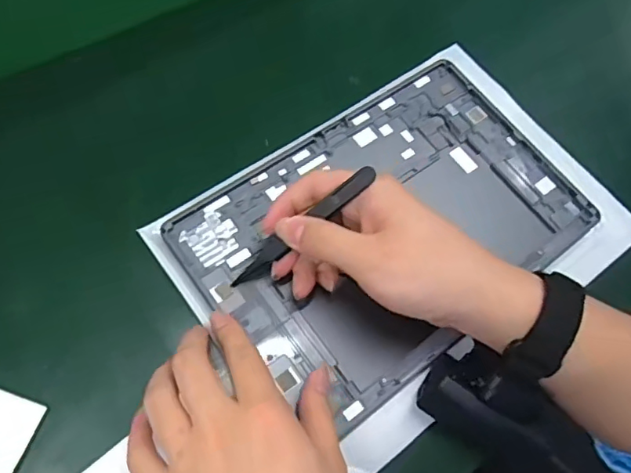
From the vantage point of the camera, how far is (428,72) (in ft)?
1.353

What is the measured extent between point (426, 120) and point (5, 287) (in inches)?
12.00

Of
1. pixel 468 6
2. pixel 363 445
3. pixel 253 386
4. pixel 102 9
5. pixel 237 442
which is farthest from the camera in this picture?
pixel 102 9

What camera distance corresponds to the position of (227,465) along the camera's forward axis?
0.228 meters

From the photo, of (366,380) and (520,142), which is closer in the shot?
(366,380)

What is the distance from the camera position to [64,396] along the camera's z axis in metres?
0.300

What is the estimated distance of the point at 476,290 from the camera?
0.270 m

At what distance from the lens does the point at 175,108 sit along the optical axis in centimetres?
42.0

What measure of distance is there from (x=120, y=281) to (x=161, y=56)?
186 millimetres

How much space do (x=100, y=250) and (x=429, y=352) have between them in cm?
22.4

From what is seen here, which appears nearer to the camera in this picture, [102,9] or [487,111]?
[487,111]

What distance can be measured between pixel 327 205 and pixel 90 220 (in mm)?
179

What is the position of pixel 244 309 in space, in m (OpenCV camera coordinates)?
(-0.044, 0.045, 0.324)

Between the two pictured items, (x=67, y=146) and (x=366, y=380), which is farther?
(x=67, y=146)

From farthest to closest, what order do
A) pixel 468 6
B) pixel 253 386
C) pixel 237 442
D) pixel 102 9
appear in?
pixel 102 9 → pixel 468 6 → pixel 253 386 → pixel 237 442

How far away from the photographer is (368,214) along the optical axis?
28.5 centimetres

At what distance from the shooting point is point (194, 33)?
0.420 m

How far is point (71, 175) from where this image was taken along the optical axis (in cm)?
38.3

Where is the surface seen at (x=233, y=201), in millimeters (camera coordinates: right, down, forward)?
(-54, -23, 349)

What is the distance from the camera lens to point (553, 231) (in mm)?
369

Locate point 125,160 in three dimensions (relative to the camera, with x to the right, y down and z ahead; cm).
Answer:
(-14.4, -5.8, 40.2)

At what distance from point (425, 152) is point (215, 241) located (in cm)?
16.4

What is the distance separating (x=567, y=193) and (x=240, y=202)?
9.17 inches
